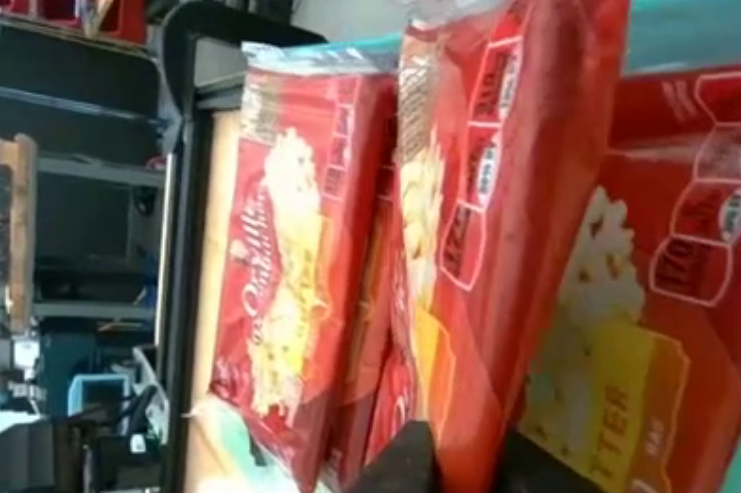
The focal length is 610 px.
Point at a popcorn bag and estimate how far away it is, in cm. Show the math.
Pixel: (320, 87)
Edges: (279, 458), (323, 45)
Size in the image = √((323 - 279)² + (458 - 45)²) = 415 px
Actual size ≈ 15.8 cm
Depth = focal length × actual size / size in the image = 610 × 15.8 / 415 = 23.2 cm
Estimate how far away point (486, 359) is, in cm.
8.4
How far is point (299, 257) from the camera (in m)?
0.228
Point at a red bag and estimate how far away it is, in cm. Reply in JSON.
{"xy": [509, 72], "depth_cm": 8.5}
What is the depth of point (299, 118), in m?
0.224
